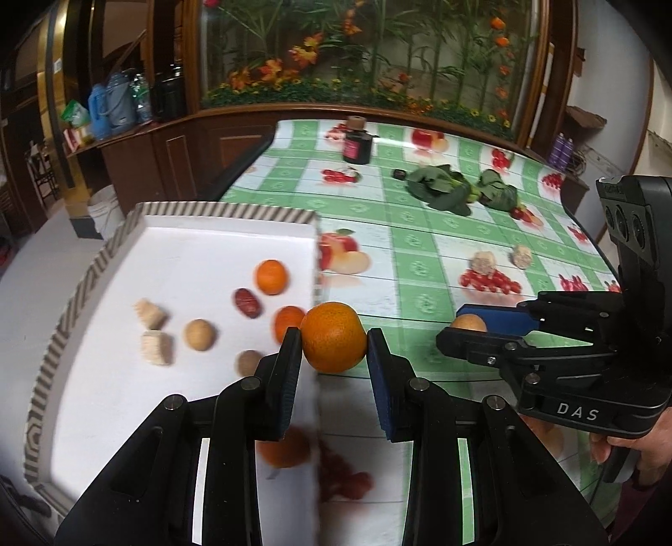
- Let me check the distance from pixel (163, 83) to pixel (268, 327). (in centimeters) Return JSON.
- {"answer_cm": 137.6}
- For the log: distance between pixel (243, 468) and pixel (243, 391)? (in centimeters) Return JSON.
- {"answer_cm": 3.1}
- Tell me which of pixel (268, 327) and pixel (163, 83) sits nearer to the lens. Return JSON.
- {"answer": "pixel (268, 327)"}
